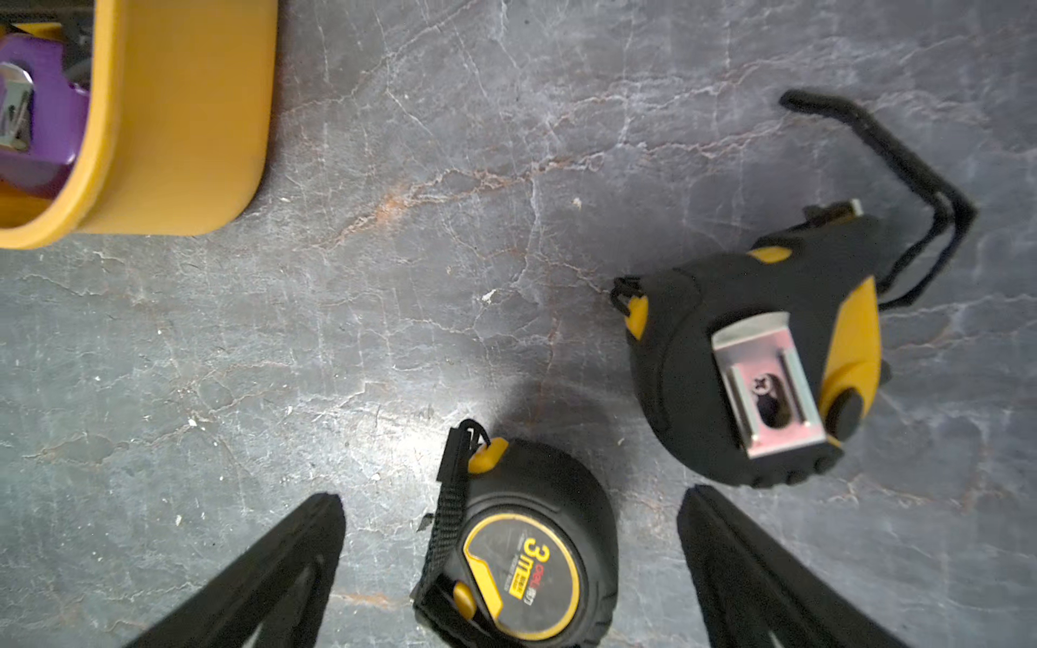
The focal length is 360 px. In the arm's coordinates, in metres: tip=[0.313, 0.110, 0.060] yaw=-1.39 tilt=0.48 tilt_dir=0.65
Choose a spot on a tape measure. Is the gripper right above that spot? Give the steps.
Tape measure: at (527, 579)
Where the gripper would land: (527, 482)
Error right in the picture ≈ 0.001 m
Error up in the picture ≈ -0.027 m
Picture right, in the arm's axes = (cos(yaw), sin(yaw)) = (cos(-1.39), sin(-1.39)) = (0.180, -0.984)
Picture up, in the arm's axes = (-sin(yaw), cos(yaw)) = (0.984, 0.180)
Move = error right · picture right + error up · picture up = 0.001 · (0.180, -0.984) + (-0.027) · (0.984, 0.180) = (-0.026, -0.006) m
New position = tip + move = (0.313, 0.110) + (-0.026, -0.006) = (0.287, 0.104) m
Length of the move = √((-0.026)² + (-0.006)²) = 0.027 m
Lined up (within 0.02 m)? 0.027 ≥ 0.02, so no
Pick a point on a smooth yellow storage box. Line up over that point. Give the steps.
Smooth yellow storage box: at (167, 171)
Where the gripper would land: (527, 482)
Error right in the picture ≈ -0.127 m
Error up in the picture ≈ 0.095 m
Picture right, in the arm's axes = (cos(yaw), sin(yaw)) = (cos(-1.39), sin(-1.39)) = (0.180, -0.984)
Picture up, in the arm's axes = (-sin(yaw), cos(yaw)) = (0.984, 0.180)
Move = error right · picture right + error up · picture up = -0.127 · (0.180, -0.984) + 0.095 · (0.984, 0.180) = (0.071, 0.142) m
New position = tip + move = (0.313, 0.110) + (0.071, 0.142) = (0.384, 0.252) m
Length of the move = √(0.071² + 0.142²) = 0.159 m
Lined up to begin with (within 0.02 m)? 0.159 ≥ 0.02, so no
